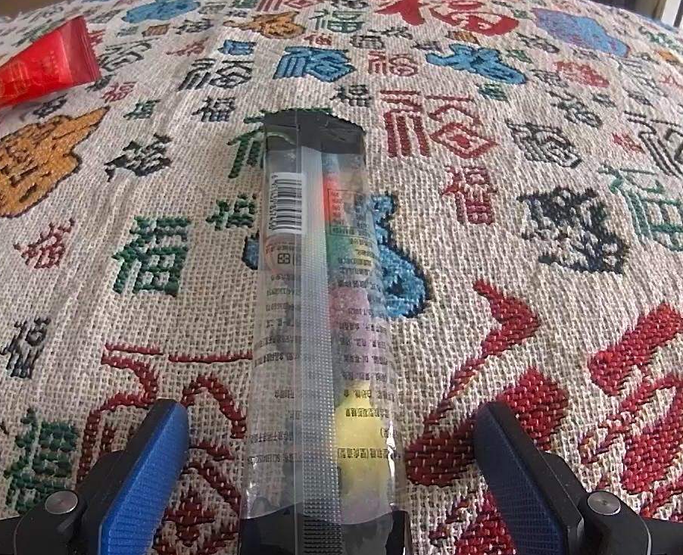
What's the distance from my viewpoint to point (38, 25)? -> 34.6 centimeters
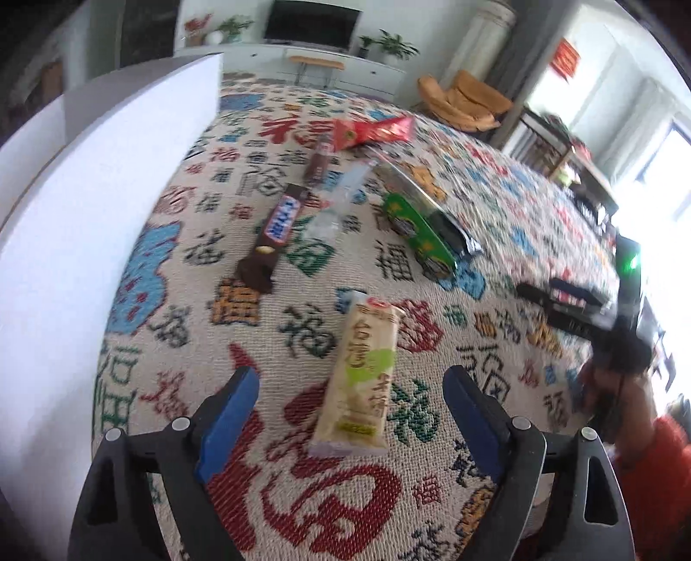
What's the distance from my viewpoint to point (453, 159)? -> 37.3 centimeters
